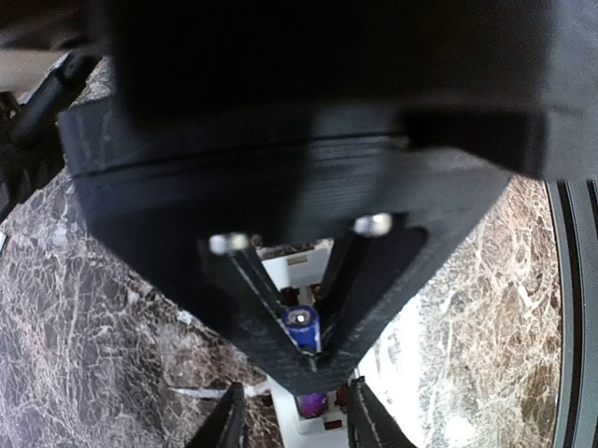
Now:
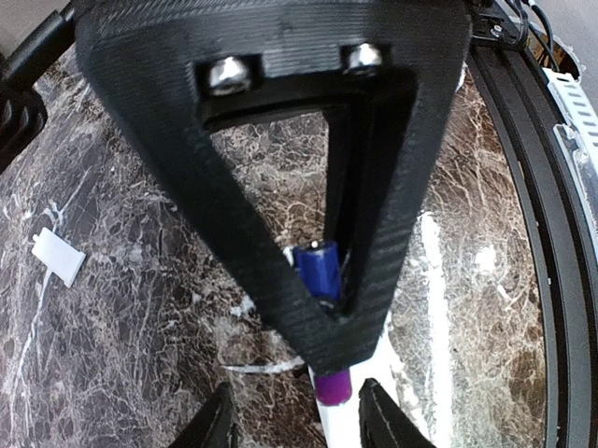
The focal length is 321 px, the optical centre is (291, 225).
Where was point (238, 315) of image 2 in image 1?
[188, 322]
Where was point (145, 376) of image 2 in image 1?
[79, 395]
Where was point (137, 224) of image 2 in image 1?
[62, 196]
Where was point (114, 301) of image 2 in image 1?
[37, 296]
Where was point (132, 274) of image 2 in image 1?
[55, 263]
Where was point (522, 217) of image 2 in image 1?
[548, 204]
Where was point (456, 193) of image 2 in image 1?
hidden
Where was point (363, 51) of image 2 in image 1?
moved
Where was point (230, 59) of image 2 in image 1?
moved
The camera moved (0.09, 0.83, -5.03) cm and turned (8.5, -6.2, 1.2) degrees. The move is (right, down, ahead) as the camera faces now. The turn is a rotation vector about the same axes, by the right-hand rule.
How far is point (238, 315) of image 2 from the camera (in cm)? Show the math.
Same point in image 1: (188, 322)
Lens distortion: too large to triangulate
Depth: about 16.5 cm
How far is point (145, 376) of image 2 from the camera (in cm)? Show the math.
Same point in image 1: (79, 395)
Lens distortion: too large to triangulate
Depth: about 15.7 cm
